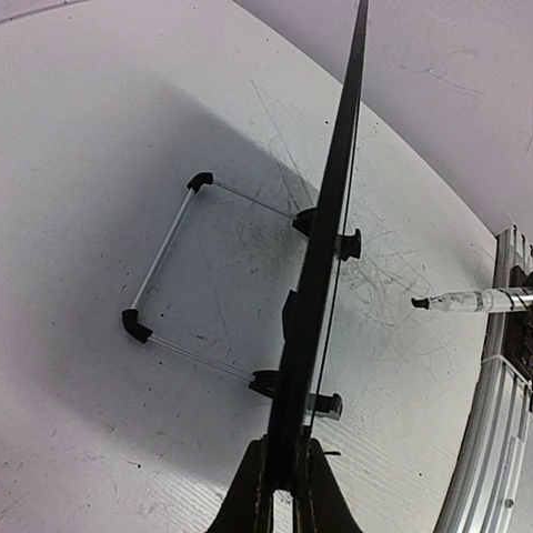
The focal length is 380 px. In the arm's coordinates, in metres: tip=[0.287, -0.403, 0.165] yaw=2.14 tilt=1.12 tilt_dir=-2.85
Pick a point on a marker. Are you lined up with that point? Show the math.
Marker: at (514, 299)
Spot straight below the gripper: (167, 465)
Error right in the picture ≈ 0.096 m
Error up in the picture ≈ 0.056 m
Picture right, in the arm's axes = (cos(yaw), sin(yaw)) = (cos(2.14), sin(2.14)) = (-0.539, 0.842)
Picture up, in the arm's axes = (-sin(yaw), cos(yaw)) = (-0.842, -0.539)
Move = error right × picture right + error up × picture up = 0.096 × (-0.539, 0.842) + 0.056 × (-0.842, -0.539) = (-0.099, 0.051) m
New position = tip + move = (0.287, -0.403) + (-0.099, 0.051) = (0.188, -0.352) m
Distance to move = √((-0.099)² + 0.051²) = 0.111 m
Lined up (within 0.02 m)? 0.111 ≥ 0.02, so no
